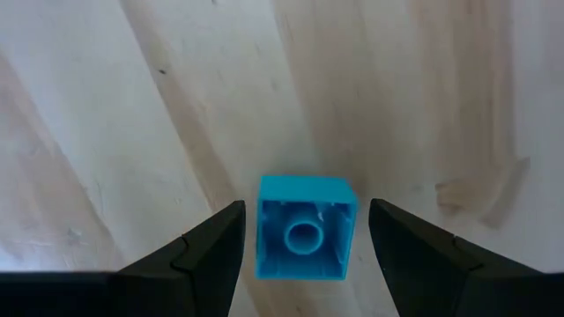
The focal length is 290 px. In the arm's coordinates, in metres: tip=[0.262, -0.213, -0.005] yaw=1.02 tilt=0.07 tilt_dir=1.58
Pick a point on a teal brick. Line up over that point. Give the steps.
Teal brick: at (305, 226)
Where the gripper would land: (310, 211)
Offset right in the image ≈ -0.003 m
Offset up in the image ≈ 0.001 m
Image right, in the arm's axes = (cos(yaw), sin(yaw)) = (cos(1.02), sin(1.02)) = (0.523, 0.852)
Image up, in the arm's axes = (-sin(yaw), cos(yaw)) = (-0.852, 0.523)
Move = offset right * image right + offset up * image up = -0.003 * (0.523, 0.852) + 0.001 * (-0.852, 0.523) = (-0.002, -0.002) m
Target = tip + move = (0.262, -0.213) + (-0.002, -0.002) = (0.260, -0.215) m
Length of the move = sqrt((-0.002)^2 + (-0.002)^2) = 0.003 m
Lined up before moving (within 0.02 m)? 0.003 < 0.02, so yes
